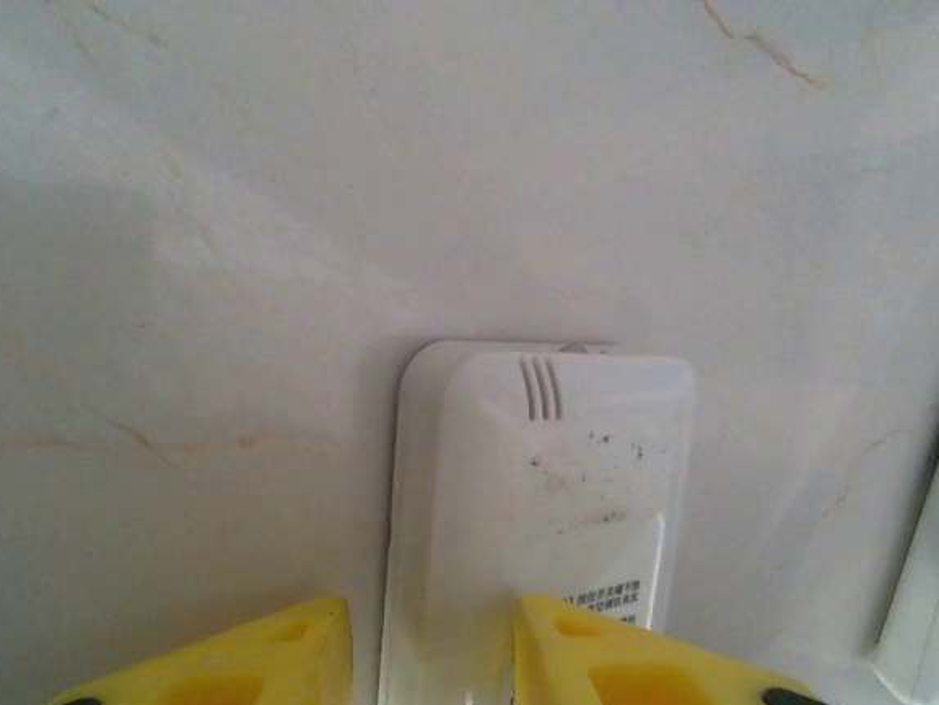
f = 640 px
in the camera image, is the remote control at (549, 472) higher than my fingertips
Yes.
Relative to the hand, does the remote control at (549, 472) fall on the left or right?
Pretty sure it's right.
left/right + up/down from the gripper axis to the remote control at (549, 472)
Move the gripper 0.017 metres to the right and 0.020 metres up.
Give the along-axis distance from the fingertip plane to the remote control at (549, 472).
Still 0.010 metres.
